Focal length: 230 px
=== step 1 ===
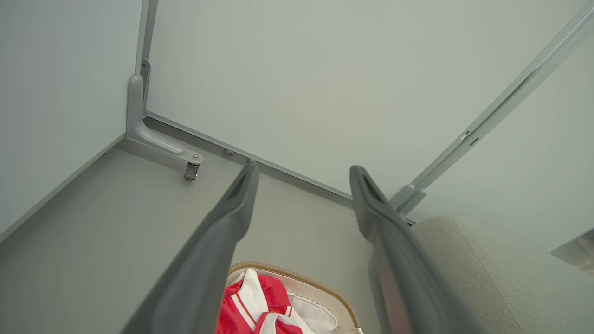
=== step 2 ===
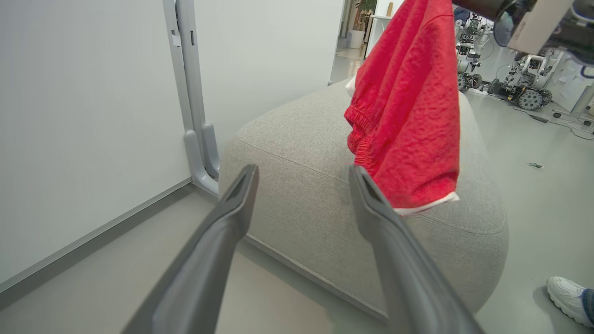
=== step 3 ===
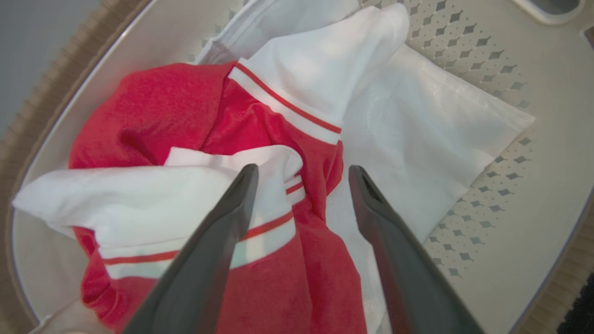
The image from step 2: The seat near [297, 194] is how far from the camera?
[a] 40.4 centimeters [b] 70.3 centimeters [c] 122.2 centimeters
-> [a] 40.4 centimeters
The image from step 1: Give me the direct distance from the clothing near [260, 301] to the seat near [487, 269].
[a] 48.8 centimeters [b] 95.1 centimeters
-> [a] 48.8 centimeters
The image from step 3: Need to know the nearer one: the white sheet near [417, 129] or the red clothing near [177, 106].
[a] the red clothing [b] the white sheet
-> [a] the red clothing
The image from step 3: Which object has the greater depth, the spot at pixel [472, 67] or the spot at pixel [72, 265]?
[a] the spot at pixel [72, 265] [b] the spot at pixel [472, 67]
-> [b] the spot at pixel [472, 67]
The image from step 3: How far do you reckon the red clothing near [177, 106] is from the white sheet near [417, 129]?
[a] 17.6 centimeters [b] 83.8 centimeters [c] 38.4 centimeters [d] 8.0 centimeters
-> [a] 17.6 centimeters
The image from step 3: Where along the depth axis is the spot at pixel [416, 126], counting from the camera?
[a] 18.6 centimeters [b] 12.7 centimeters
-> [a] 18.6 centimeters
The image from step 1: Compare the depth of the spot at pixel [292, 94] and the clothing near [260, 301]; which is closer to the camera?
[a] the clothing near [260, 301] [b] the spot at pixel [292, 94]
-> [a] the clothing near [260, 301]
